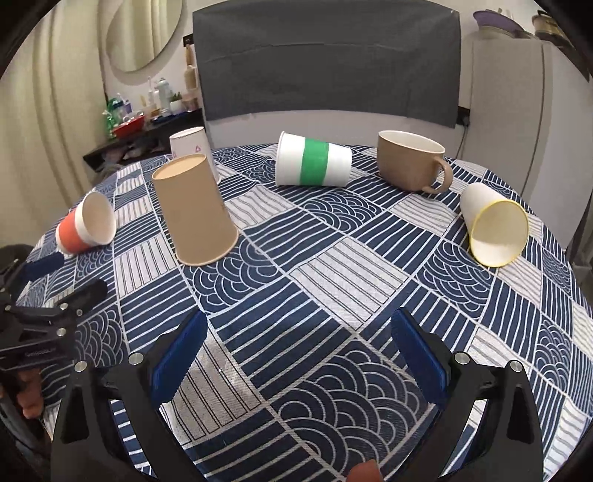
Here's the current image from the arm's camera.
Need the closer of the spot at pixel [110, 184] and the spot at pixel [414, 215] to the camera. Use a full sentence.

Depth-wise, of the spot at pixel [110, 184] and the spot at pixel [414, 215], the nearer is the spot at pixel [414, 215].

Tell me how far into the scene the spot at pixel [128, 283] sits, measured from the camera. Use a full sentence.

From the lens, the spot at pixel [128, 283] is about 7.2in away.

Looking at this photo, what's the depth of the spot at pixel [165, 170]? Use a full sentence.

By my estimate, the spot at pixel [165, 170] is 6.4in from the camera.

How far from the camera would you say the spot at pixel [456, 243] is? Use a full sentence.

The estimated depth of the spot at pixel [456, 243] from the camera is 7.9in.

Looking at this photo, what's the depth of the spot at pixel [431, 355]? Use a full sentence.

Looking through the camera, the spot at pixel [431, 355] is about 2.7in away.

